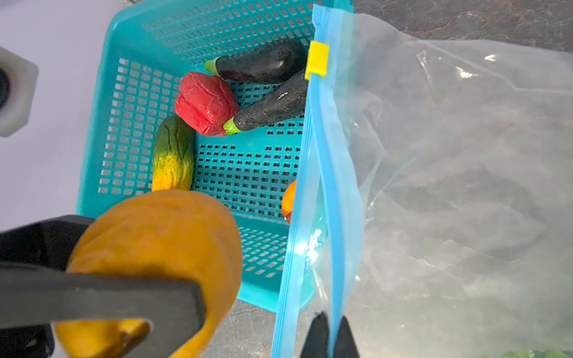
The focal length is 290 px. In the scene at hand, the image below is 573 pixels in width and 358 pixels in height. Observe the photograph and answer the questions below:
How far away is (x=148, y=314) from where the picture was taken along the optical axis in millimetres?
100

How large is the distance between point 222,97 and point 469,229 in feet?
0.980

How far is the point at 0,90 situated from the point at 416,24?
293mm

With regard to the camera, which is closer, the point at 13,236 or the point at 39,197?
the point at 13,236

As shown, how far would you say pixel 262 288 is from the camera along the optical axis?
216 mm

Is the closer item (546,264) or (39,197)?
(546,264)

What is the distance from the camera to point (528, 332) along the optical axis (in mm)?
196

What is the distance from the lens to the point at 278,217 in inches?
13.52

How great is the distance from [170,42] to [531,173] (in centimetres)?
42.5

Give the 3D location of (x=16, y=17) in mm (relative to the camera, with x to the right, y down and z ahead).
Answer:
(-427, -244, 526)

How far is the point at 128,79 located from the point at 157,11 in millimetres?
109

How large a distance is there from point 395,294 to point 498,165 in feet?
0.448

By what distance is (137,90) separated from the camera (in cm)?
42.8

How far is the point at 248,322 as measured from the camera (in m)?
0.357

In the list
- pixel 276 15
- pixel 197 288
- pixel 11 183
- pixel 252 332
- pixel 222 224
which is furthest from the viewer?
pixel 11 183

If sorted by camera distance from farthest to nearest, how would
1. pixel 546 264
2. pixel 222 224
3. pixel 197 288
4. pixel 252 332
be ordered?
pixel 252 332 > pixel 546 264 > pixel 222 224 > pixel 197 288

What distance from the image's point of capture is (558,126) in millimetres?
193

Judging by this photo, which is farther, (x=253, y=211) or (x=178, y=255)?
(x=253, y=211)

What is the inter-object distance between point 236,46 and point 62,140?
1.360 ft

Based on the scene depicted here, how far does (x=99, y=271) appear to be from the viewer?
10.4 centimetres

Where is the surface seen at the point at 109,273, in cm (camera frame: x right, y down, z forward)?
(-5.6, 2.8, 10.4)

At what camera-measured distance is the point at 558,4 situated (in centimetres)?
19.8

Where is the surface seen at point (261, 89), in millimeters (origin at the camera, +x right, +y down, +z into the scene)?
(-29, -107, 377)
